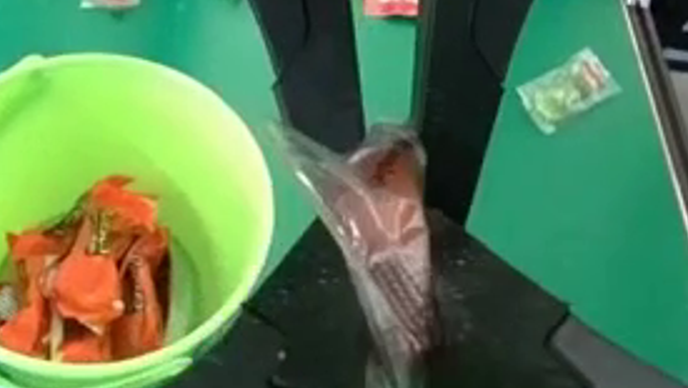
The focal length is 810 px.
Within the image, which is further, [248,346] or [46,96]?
[46,96]

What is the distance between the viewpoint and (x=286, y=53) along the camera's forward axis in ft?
0.357

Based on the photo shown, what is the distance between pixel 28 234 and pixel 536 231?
0.297m

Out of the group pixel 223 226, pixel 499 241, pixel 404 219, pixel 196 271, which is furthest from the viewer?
pixel 499 241

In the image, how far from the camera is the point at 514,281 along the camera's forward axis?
84 millimetres

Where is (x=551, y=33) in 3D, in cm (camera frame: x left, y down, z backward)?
(-15.4, -12.0, -60.1)

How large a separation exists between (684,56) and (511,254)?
462 millimetres

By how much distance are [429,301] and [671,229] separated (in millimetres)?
497

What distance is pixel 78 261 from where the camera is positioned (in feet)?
1.224

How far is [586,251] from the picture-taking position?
1.683 feet

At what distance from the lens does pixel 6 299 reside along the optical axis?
15.04 inches

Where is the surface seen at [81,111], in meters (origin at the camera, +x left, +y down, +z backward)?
(0.125, -0.039, -0.380)

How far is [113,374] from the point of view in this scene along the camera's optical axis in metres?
0.297

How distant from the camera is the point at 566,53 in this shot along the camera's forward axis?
23.39 inches

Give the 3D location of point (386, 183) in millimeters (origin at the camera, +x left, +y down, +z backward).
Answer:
(-5, -1, -106)

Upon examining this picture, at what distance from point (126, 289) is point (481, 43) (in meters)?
0.313

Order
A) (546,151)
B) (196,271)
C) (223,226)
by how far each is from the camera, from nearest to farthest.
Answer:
(223,226) < (196,271) < (546,151)

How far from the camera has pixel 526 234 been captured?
50.9cm

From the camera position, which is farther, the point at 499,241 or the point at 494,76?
the point at 499,241

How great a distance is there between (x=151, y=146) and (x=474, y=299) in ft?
1.124

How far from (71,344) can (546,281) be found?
0.903ft

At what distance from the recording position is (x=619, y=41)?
24.22 inches

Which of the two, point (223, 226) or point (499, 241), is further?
point (499, 241)
